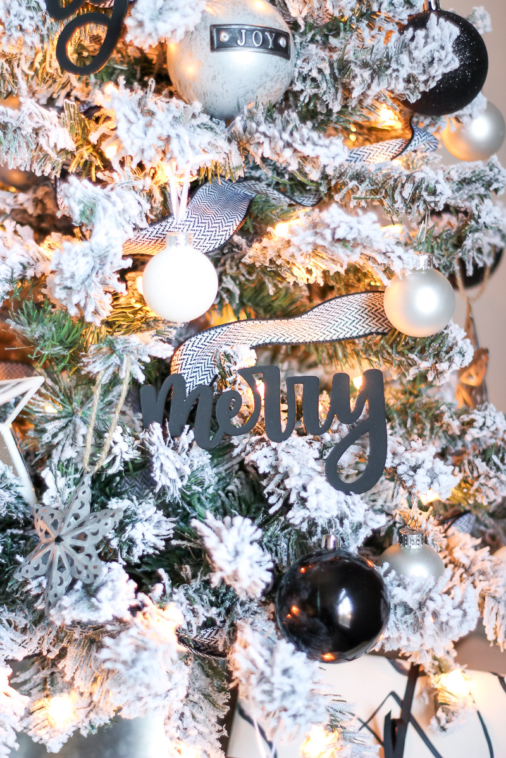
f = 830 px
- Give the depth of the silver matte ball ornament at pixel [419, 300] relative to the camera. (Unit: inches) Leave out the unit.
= 24.9
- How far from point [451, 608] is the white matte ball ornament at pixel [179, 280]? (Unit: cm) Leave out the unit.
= 30.6
